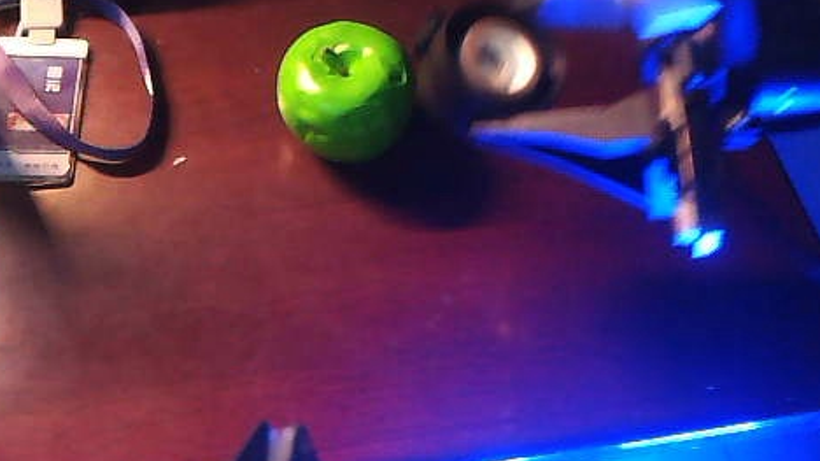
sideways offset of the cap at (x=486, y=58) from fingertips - 64 mm to the right
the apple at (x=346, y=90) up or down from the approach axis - down
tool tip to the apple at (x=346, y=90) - 346 mm
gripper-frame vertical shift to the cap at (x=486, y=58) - 68 mm down
